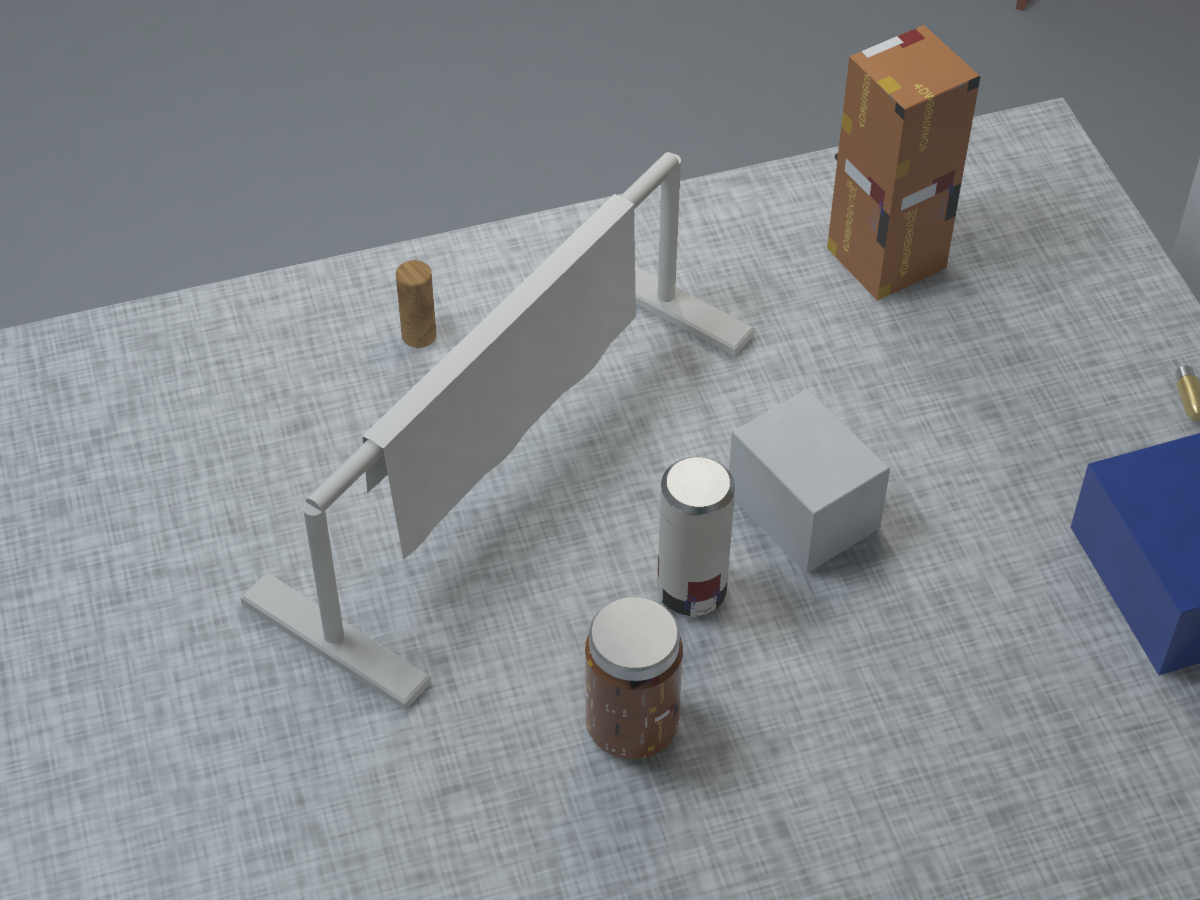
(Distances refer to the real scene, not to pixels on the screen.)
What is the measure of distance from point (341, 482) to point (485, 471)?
18.5 centimetres

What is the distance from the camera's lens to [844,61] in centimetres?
327.6

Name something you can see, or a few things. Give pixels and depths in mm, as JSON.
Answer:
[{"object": "can", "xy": [695, 535], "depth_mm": 1584}, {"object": "cylinder", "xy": [416, 303], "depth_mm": 1796}]

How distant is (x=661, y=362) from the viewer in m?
1.830

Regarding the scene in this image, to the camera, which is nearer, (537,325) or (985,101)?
(537,325)

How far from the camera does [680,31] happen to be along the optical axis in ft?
10.886

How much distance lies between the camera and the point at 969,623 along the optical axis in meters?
1.664

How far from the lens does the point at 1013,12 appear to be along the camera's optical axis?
3.348m

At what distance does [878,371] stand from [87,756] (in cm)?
70.3

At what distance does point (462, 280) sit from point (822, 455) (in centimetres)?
38.9

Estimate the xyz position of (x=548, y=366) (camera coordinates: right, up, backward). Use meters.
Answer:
(-0.040, 0.064, -1.702)

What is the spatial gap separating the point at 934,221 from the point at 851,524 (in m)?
0.303

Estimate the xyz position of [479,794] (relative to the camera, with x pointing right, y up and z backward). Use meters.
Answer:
(-0.086, -0.245, -1.570)

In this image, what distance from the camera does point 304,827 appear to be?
1552 mm

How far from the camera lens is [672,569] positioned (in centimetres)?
162.6

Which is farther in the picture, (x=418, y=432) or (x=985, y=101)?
(x=985, y=101)

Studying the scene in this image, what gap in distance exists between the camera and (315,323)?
6.090 feet

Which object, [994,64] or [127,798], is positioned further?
[994,64]
